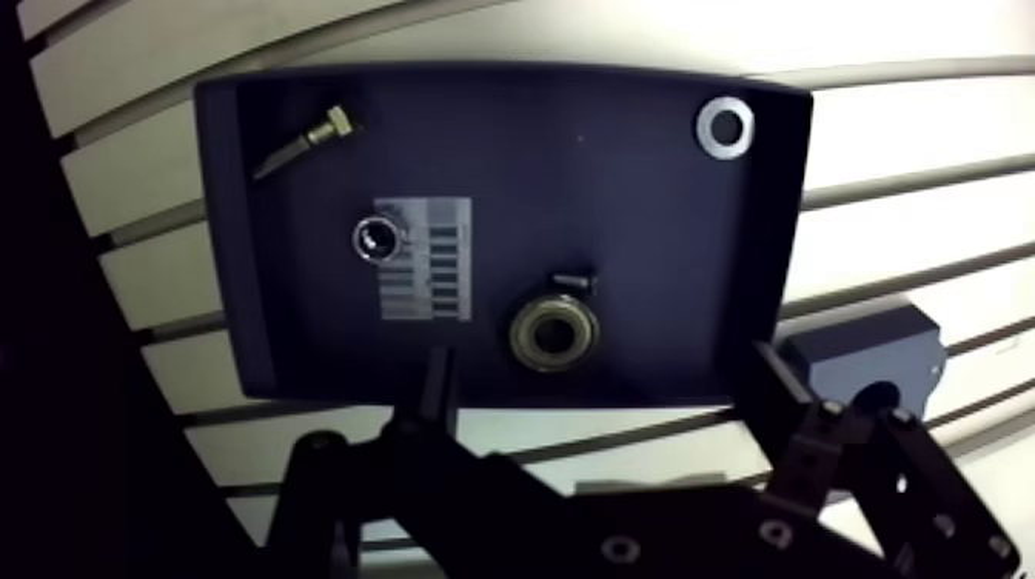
I'd like to know the width of the dark shallow tray. I need it in centimeters. Tell me briefly. -> Looks like 12.8cm.
